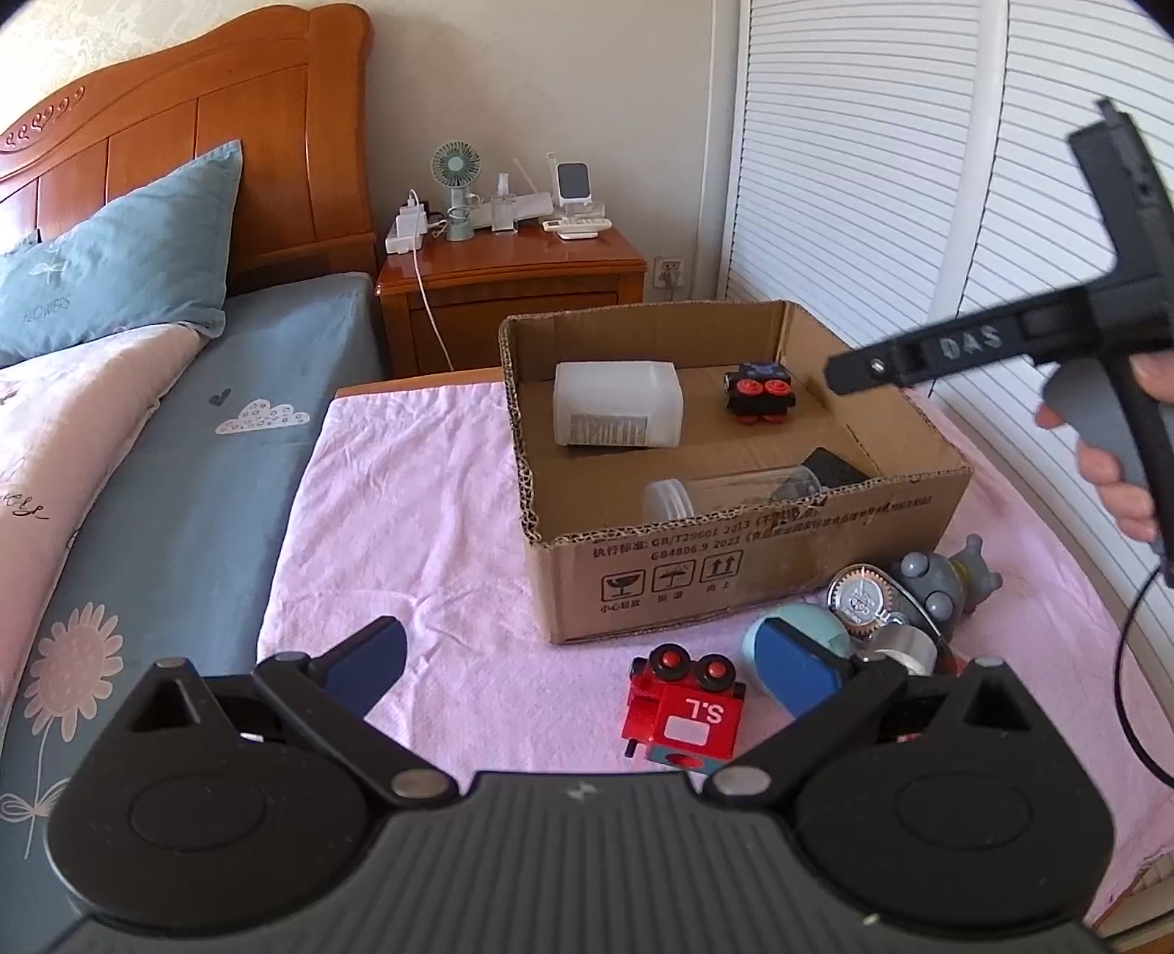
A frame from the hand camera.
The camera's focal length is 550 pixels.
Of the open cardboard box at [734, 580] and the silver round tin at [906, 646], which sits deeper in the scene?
The open cardboard box sits farther back.
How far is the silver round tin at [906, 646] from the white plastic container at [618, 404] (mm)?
The distance is about 221 mm.
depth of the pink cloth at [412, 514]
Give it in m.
Around 0.342 m.
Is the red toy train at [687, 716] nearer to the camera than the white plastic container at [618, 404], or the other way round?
The red toy train.
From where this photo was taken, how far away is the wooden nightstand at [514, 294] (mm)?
About 899 mm from the camera.
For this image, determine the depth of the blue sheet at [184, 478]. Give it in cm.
The blue sheet at [184, 478] sits about 49.3 cm away.
